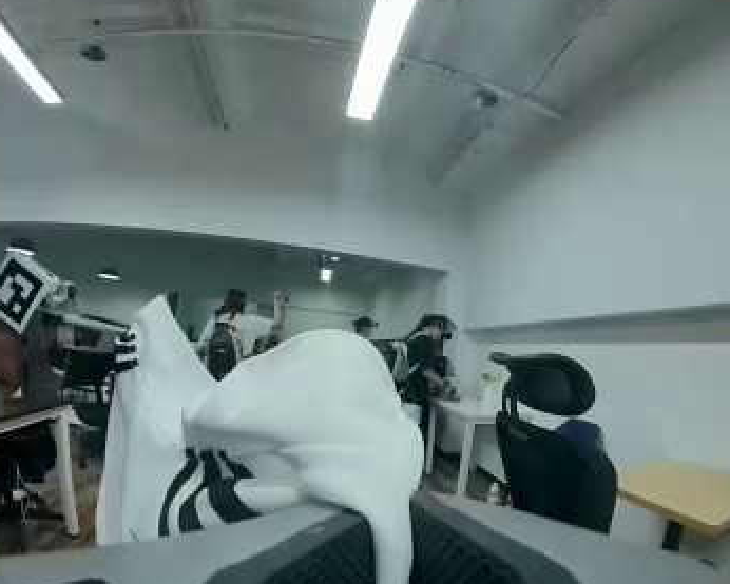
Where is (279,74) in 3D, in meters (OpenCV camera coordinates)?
(-0.790, -1.933, 2.617)

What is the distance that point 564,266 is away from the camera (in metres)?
1.994

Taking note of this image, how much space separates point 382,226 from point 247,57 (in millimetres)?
2093

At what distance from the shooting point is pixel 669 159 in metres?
1.189

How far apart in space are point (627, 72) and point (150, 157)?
4.410 m

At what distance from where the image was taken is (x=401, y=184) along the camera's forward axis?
3681 millimetres

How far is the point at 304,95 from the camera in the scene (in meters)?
2.875

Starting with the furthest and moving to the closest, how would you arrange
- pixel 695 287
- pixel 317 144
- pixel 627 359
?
1. pixel 317 144
2. pixel 627 359
3. pixel 695 287

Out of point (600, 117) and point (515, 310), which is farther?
point (515, 310)

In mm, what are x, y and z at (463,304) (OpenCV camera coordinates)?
(1125, 133, 3555)

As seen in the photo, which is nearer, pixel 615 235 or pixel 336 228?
pixel 615 235

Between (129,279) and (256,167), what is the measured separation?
486.5 cm

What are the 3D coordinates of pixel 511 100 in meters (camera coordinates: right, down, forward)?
(1.031, -1.456, 2.068)

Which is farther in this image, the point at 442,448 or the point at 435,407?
the point at 442,448

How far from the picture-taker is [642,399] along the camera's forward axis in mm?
1284

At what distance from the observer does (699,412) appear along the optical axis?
0.941 metres

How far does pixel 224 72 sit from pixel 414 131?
1.867 m

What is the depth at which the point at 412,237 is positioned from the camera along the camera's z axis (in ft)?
11.817

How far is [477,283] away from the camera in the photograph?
10.761 ft

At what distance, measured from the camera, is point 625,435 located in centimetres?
134.1

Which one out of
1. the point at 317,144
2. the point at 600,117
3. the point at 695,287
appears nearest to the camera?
the point at 695,287

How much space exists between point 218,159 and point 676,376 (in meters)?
4.322

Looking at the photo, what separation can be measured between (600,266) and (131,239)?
801.6cm
